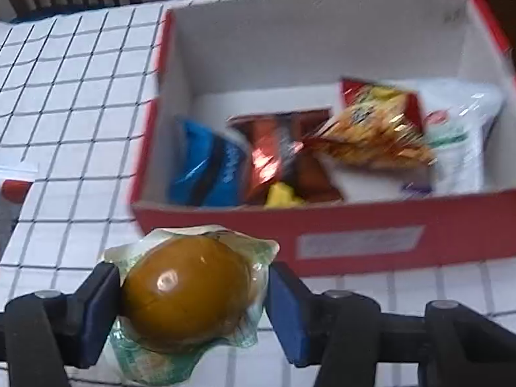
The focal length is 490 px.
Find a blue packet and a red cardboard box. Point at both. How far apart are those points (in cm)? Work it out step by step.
Blue packet: at (209, 177), depth ≈ 37.4 cm
Red cardboard box: at (271, 52), depth ≈ 44.5 cm
Gap in the image plane ≈ 12.7 cm
Depth gap = 44.5 − 37.4 = 7.1 cm
Distance = √(gap in the image plane² + depth gap²) = √(12.7² + 7.1²) = 14.5 cm
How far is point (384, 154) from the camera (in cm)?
35.1
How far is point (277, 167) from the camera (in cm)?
36.5
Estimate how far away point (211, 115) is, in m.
0.473
